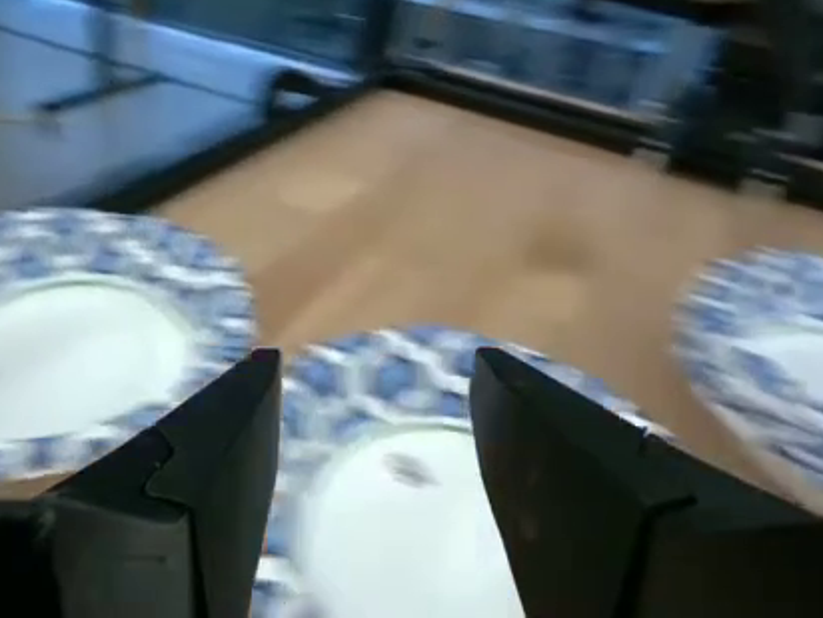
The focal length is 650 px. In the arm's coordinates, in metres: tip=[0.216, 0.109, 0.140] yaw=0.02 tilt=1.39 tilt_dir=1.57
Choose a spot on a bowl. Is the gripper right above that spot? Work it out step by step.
Bowl: at (406, 497)
Going straight down, the gripper lands: below the picture
Offset right in the picture ≈ 0.044 m
Offset up in the picture ≈ 0.100 m
Picture right, in the arm's axes = (cos(yaw), sin(yaw)) = (cos(0.02), sin(0.02)) = (1.000, 0.020)
Picture up, in the arm's axes = (-sin(yaw), cos(yaw)) = (-0.020, 1.000)
Move = offset right × picture right + offset up × picture up = 0.044 × (1.000, 0.020) + 0.100 × (-0.020, 1.000) = (0.042, 0.101) m
New position = tip + move = (0.216, 0.109) + (0.042, 0.101) = (0.258, 0.210) m
Length of the move = √(0.042² + 0.101²) = 0.109 m
Lined up (within 0.02 m)? 0.109 ≥ 0.02, so no
